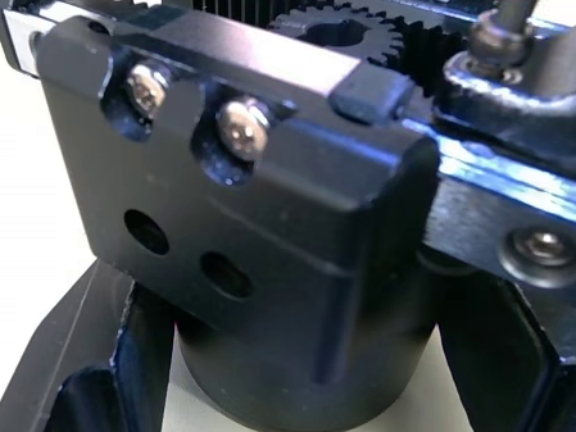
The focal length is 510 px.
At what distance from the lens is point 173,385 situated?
0.295ft

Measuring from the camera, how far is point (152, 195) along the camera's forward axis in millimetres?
50

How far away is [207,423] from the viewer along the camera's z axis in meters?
0.086

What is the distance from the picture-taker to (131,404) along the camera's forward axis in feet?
0.207

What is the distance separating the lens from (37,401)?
0.178 feet

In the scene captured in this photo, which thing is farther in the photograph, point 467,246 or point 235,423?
point 235,423

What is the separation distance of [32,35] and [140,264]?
1.23 inches

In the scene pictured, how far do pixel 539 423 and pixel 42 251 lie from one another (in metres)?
0.095

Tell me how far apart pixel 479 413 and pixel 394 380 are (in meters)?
0.012

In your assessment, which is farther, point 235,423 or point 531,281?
point 235,423

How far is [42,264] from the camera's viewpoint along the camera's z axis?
0.104 meters

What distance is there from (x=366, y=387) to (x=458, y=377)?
15 millimetres

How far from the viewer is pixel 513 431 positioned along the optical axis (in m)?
0.067

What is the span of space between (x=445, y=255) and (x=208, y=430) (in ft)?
0.177

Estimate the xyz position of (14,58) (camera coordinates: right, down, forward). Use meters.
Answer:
(-0.036, -0.021, 0.063)

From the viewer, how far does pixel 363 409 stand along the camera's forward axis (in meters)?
0.081

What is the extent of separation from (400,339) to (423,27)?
0.129 feet

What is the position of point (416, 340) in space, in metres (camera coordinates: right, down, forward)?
(0.018, 0.017, 0.074)

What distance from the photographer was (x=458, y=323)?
7.7 cm

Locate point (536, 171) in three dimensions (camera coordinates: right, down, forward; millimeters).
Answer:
(22, -4, 46)

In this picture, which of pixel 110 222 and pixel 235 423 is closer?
pixel 110 222
